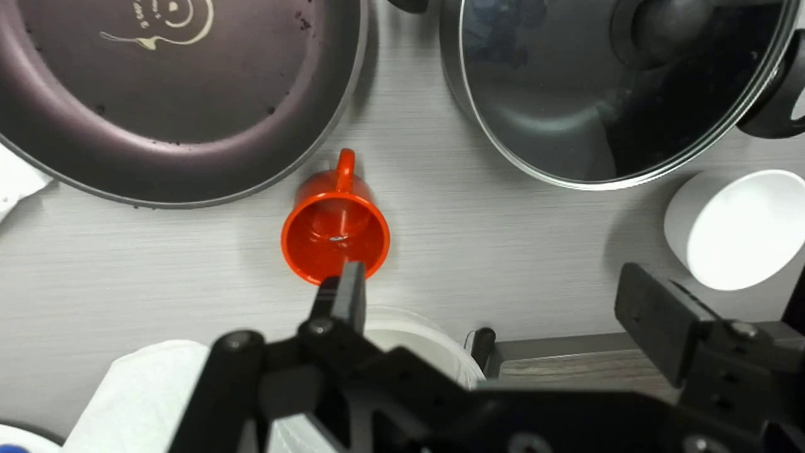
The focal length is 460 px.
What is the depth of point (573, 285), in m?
0.536
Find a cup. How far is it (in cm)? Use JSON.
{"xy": [336, 233], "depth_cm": 46.1}
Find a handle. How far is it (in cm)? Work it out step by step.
Location: (344, 170)
Edge pixels: (342, 192), (347, 148)
Apparent size = sqrt((347 - 342)^2 + (192 - 148)^2) = 44 px
True size: about 3.9 cm
Depth = focal length * true size / apparent size = 460 * 3.9 / 44 = 40.8 cm
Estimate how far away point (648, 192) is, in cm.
49.7
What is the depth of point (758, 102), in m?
0.377
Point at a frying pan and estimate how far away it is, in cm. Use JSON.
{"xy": [172, 96], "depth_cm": 39.7}
